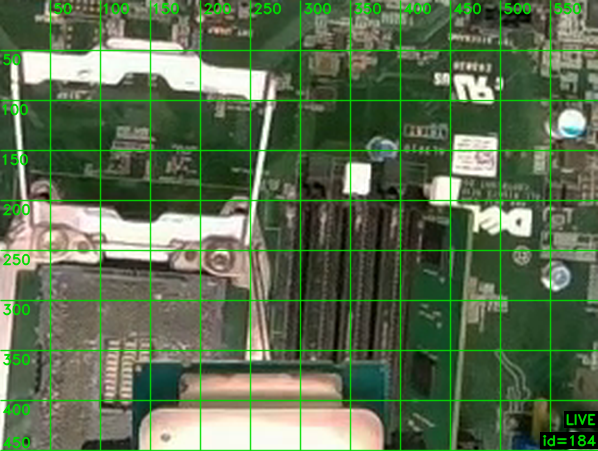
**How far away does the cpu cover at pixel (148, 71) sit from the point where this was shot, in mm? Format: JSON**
{"estimate_mm": 242}

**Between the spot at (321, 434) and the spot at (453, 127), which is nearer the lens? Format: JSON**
{"estimate": "spot at (321, 434)"}

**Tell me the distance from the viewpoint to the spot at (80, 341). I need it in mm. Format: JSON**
{"estimate_mm": 244}

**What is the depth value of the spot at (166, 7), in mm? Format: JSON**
{"estimate_mm": 241}

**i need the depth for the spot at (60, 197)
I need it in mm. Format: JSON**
{"estimate_mm": 241}

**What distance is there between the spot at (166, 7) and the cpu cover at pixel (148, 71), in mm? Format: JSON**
{"estimate_mm": 19}

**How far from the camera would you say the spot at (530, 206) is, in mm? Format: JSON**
{"estimate_mm": 262}

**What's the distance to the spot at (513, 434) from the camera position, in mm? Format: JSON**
{"estimate_mm": 267}

